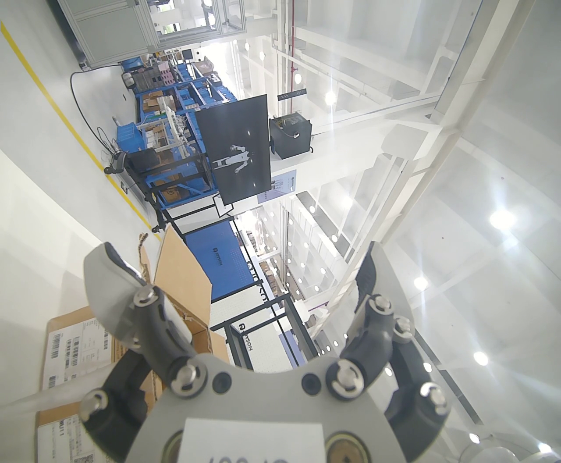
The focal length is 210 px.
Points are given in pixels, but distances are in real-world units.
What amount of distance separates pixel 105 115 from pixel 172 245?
308.1 cm

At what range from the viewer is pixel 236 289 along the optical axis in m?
3.31

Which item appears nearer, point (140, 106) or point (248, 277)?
point (248, 277)

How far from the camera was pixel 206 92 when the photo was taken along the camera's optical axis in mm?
4505

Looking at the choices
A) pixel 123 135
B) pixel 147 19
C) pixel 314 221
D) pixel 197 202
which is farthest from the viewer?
pixel 314 221

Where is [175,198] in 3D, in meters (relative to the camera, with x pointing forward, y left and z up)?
(3.195, 1.418, 0.567)

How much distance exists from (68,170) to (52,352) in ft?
5.77

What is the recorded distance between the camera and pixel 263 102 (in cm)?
235.3

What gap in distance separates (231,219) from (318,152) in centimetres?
203.9

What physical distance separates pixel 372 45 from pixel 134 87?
462.7 centimetres

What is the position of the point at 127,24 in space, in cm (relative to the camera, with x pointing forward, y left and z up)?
(184.5, 137.0, 205.7)

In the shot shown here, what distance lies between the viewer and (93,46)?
1.88 metres

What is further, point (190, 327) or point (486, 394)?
point (486, 394)

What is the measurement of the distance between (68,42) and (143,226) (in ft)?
6.76

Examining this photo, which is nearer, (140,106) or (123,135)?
(123,135)

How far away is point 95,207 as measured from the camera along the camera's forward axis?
1635 millimetres

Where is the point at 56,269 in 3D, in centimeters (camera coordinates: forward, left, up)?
(33.0, 35.5, -5.8)

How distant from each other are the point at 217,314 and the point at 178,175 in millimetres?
2095

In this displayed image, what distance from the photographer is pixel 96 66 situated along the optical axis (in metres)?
2.03

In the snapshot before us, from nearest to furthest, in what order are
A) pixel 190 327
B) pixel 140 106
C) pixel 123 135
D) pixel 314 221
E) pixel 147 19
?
pixel 190 327
pixel 147 19
pixel 123 135
pixel 140 106
pixel 314 221

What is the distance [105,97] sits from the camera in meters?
2.58

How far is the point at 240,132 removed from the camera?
8.260 ft

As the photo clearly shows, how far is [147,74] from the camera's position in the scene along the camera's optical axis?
4167mm
